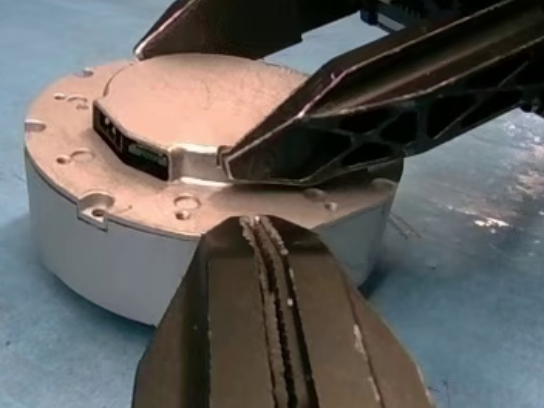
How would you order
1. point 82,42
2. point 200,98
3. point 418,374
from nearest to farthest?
point 418,374, point 200,98, point 82,42

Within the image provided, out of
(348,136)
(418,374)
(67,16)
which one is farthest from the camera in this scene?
(67,16)

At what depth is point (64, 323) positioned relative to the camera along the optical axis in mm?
136

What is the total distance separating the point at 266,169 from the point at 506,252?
10.2 centimetres

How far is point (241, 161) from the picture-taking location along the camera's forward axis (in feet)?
0.404

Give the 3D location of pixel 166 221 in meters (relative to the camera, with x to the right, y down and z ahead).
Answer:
(-0.020, 0.003, 0.114)

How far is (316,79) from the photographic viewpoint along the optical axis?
121mm

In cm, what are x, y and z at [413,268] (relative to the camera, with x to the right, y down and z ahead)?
(4.0, 1.8, 17.9)

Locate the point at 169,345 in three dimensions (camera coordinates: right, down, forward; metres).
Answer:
(-0.012, 0.016, 0.068)

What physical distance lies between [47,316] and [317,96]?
0.259ft

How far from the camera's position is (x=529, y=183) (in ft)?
0.788

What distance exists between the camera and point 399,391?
0.213ft

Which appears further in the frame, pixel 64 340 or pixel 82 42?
pixel 82 42

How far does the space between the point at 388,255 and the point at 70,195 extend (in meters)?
0.098

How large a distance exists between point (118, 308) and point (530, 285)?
0.117 m

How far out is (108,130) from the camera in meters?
0.137

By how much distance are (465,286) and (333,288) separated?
0.361 ft

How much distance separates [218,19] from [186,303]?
0.114 m

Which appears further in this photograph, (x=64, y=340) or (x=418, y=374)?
(x=64, y=340)

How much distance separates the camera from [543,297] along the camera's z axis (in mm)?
177

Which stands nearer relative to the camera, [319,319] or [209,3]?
[319,319]

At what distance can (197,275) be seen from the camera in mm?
77

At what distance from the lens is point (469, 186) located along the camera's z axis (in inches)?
9.11
